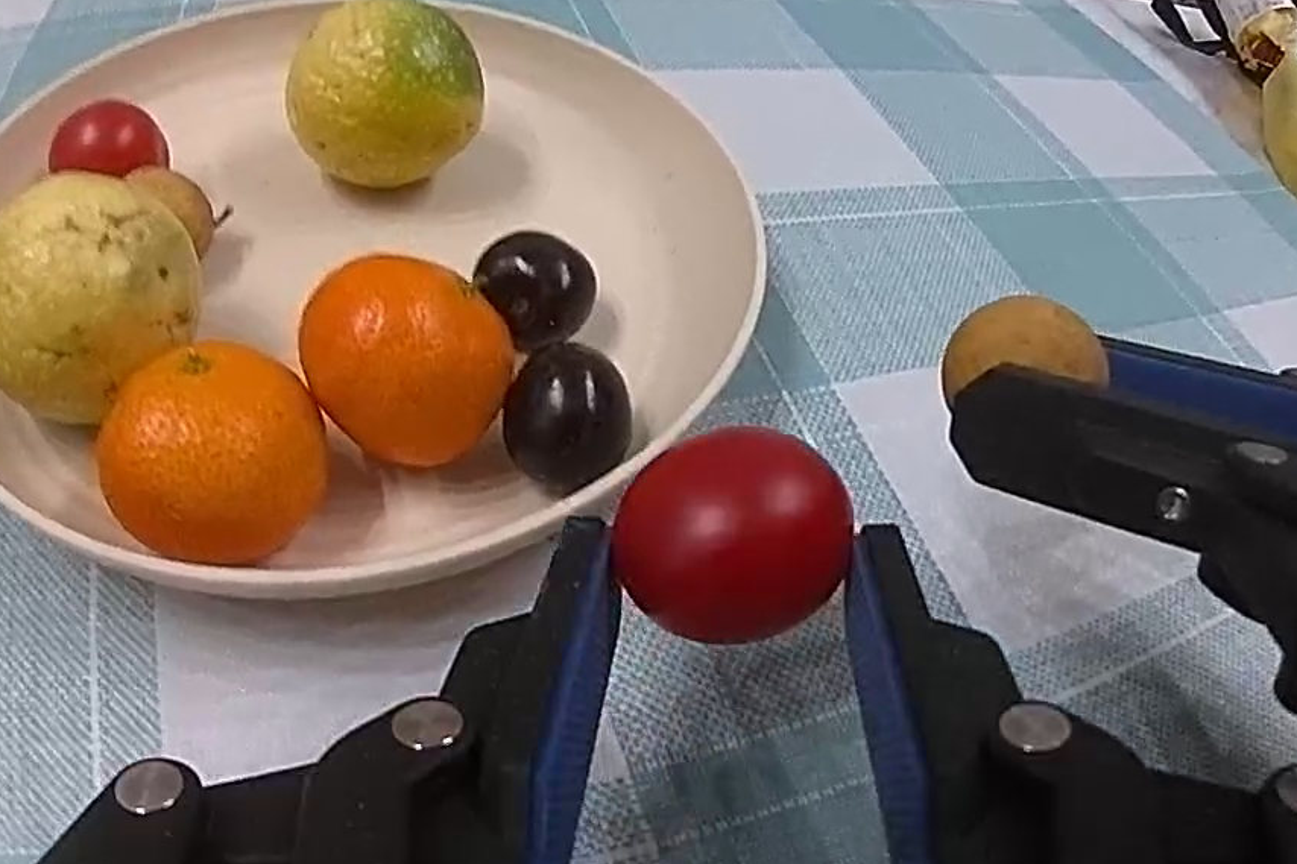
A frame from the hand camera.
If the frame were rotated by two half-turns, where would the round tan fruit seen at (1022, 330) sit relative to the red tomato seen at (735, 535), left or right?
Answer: right
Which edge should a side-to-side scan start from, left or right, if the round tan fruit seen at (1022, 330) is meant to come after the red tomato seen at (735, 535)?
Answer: left
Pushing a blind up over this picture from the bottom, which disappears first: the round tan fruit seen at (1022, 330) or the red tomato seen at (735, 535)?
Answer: the red tomato
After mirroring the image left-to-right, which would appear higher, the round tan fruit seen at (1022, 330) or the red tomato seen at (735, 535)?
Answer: the round tan fruit
